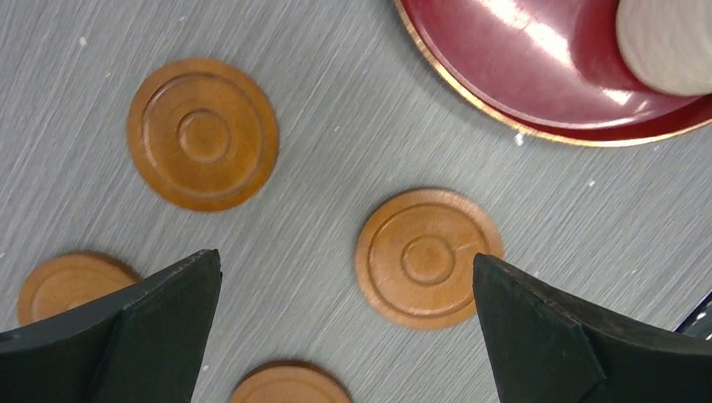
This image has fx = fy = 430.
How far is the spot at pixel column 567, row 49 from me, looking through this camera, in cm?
Approx. 29.4cm
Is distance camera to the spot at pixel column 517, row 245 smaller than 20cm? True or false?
False
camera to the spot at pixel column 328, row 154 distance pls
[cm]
Approx. 31.7cm
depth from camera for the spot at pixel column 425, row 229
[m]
Approx. 0.317m
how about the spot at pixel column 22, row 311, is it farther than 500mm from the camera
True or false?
False
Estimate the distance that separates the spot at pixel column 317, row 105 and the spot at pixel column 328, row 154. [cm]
Approx. 3.6cm
